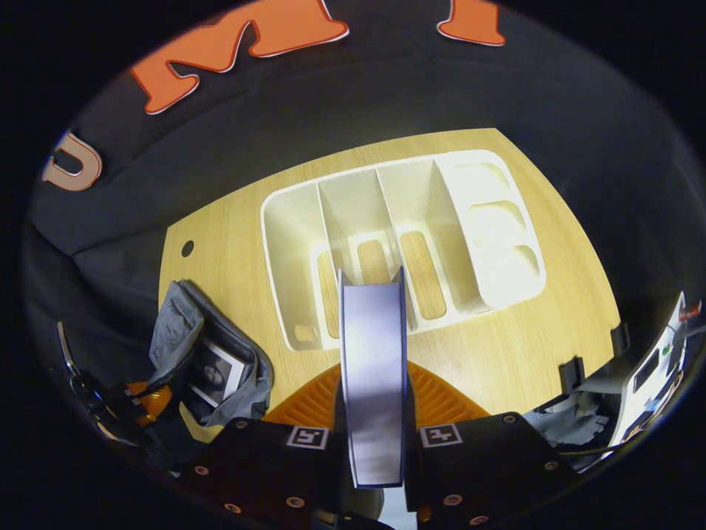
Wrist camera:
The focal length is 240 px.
Input: For this image, determine the depth of pixel (265, 439). In cm, please. Digits only.
Output: 5.6
Input: How far away does the schoolbag @ (179, 332) sit from the point where this was shot (cm)? Digits only.
Output: 41.8
Input: Relative to the camera, is pixel (423, 377) farther off than pixel (254, 276)?
Output: no
